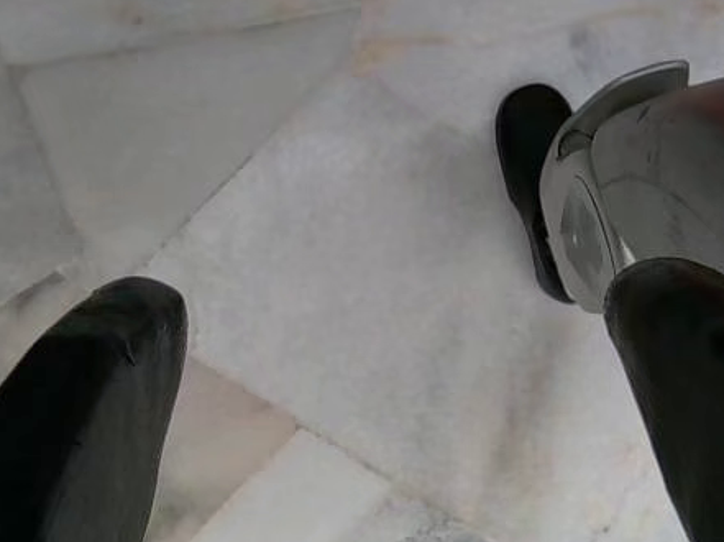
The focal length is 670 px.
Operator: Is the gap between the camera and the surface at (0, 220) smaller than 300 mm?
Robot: No
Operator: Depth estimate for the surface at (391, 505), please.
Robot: 666 mm
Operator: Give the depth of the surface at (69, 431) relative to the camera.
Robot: 63 mm
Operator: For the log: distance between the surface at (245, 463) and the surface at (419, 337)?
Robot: 219 mm
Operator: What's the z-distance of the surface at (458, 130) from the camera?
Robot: 594 mm
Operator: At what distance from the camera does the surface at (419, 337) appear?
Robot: 632 mm
